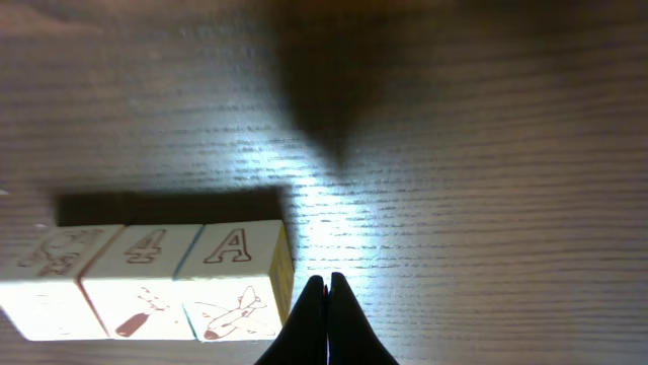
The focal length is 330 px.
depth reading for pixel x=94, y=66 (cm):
10
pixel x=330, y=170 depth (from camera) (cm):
11
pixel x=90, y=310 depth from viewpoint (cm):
11
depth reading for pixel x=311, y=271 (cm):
13
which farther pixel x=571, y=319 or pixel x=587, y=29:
pixel x=571, y=319
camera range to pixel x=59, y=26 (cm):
9
